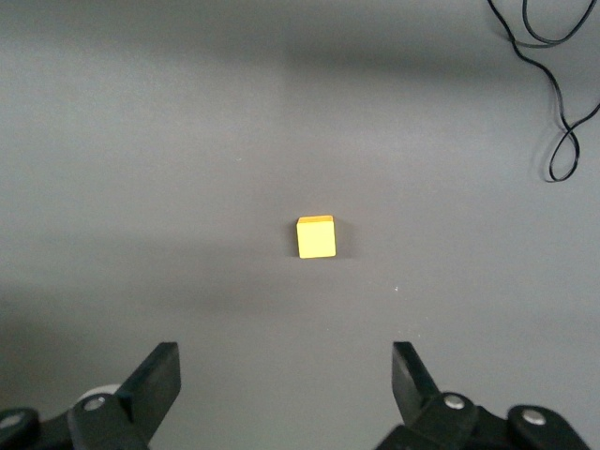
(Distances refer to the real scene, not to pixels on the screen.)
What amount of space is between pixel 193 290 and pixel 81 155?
0.867 feet

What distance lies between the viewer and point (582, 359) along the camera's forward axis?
0.567 meters

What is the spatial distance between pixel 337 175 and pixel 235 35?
0.792ft

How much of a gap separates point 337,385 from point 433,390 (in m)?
0.522

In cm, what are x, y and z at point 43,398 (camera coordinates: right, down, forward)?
(-44.5, 29.7, 61.9)

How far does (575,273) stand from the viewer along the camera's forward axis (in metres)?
0.543

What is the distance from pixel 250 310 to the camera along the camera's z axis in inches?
22.60

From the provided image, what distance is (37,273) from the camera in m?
0.577

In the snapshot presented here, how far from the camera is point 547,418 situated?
94 millimetres

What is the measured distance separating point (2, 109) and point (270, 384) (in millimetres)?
589

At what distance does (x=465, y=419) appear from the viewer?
97mm

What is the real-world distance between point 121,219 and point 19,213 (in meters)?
0.164

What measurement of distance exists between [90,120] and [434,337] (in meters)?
0.619

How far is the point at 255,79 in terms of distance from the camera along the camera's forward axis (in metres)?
0.511

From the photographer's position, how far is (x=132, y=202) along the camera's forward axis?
550 millimetres

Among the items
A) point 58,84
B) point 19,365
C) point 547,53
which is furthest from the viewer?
point 19,365

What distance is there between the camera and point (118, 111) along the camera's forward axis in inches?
20.70

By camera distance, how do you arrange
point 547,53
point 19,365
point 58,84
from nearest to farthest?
point 547,53 < point 58,84 < point 19,365

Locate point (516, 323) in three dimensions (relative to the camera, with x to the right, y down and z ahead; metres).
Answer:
(0.333, 0.152, 0.561)

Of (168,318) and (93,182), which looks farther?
(168,318)

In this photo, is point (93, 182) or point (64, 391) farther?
point (64, 391)

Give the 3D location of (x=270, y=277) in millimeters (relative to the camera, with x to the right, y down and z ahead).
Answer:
(-49, 80, 563)

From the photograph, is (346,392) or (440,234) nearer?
(440,234)
